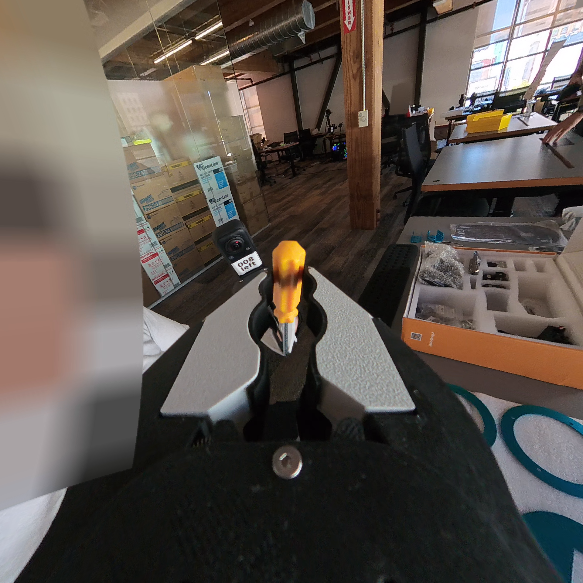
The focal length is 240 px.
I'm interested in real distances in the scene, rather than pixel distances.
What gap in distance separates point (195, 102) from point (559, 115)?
17.314 ft

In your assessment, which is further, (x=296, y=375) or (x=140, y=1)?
(x=140, y=1)

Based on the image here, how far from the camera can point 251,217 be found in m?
3.325

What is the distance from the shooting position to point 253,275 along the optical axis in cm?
36.1

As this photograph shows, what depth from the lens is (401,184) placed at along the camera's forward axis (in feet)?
13.681

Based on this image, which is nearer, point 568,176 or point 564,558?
point 564,558

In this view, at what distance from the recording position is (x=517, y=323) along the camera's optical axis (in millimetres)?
465

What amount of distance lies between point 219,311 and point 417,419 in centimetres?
7.5

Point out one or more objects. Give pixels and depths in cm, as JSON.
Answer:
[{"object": "open orange box", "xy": [473, 348], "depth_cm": 45.1}]

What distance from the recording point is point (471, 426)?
0.060 m

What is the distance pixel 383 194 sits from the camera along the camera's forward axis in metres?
3.919

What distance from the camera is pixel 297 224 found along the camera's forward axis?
3492 mm

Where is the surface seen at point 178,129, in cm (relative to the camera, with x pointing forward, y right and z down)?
(230.9, -106.2, -152.9)

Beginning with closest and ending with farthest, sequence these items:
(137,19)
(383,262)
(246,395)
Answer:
(246,395), (383,262), (137,19)

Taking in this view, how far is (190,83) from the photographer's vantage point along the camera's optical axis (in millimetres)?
2343

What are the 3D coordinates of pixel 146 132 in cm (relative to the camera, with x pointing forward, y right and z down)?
(208.0, -123.3, -135.2)

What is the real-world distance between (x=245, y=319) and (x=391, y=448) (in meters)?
0.062
